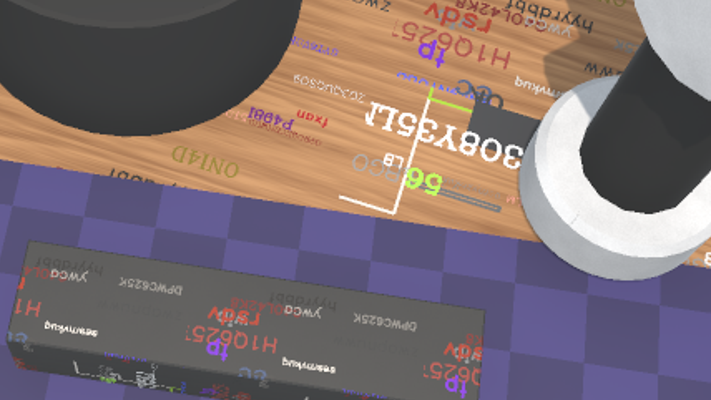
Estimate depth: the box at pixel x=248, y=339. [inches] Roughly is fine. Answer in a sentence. That's 19 inches.
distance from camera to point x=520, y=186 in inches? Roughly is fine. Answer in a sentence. It's about 22 inches away.
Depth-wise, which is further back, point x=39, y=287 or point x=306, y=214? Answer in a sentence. I think point x=306, y=214.
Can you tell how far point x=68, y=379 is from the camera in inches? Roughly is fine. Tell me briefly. Looks like 20 inches.
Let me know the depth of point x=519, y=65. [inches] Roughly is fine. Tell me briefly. Somewhere near 24 inches.
